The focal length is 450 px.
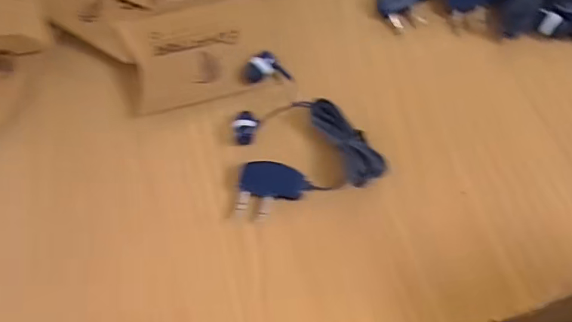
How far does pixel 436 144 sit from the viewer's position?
0.805 feet

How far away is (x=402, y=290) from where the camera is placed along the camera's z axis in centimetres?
21.6

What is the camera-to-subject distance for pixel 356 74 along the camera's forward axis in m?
0.265

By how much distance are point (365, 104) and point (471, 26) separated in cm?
8.1

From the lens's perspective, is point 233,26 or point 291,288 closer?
point 291,288

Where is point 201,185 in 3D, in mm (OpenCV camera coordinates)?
(-46, 13, 247)

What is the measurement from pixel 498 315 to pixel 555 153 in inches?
3.70

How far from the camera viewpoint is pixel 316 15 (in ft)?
0.917

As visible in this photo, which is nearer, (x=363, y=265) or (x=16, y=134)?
(x=363, y=265)

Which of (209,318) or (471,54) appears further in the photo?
(471,54)

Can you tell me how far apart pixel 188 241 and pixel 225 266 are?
0.024 metres

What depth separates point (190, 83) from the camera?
260 mm

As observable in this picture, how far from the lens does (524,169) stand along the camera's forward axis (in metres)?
0.235

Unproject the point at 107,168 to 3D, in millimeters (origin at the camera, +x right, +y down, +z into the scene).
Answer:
(-100, 4, 257)

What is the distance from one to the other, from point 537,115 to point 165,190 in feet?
0.688

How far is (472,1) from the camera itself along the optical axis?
268mm

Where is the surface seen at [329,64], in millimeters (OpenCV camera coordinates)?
(26, -56, 267)

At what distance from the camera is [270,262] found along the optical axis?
0.228 meters

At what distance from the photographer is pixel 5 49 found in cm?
27.0

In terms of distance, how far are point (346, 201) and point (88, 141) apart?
0.150 metres

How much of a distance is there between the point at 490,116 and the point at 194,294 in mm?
185
